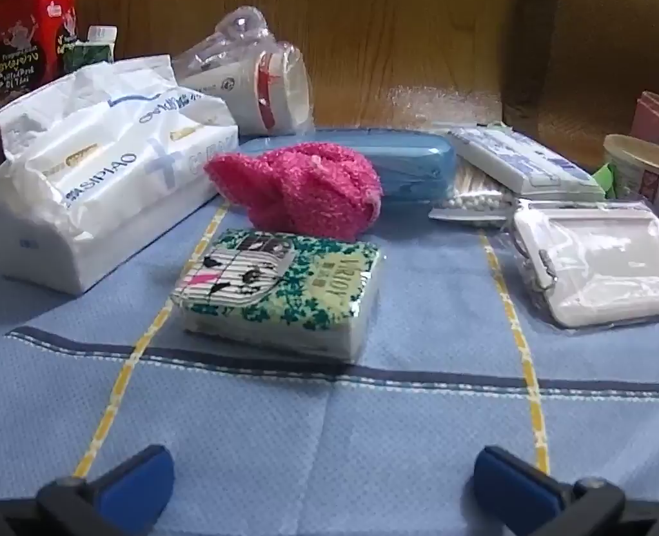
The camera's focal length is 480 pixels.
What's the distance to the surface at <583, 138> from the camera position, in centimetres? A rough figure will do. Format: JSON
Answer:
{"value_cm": 47}
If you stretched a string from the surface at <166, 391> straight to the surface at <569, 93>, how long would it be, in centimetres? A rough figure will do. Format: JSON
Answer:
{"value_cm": 50}
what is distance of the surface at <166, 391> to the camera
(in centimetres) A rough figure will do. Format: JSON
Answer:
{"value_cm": 17}
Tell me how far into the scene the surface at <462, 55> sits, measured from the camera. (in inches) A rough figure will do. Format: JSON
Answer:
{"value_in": 19}
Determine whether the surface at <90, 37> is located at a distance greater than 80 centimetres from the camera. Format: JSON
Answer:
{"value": false}
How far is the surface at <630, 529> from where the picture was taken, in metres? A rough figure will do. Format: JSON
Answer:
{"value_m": 0.07}
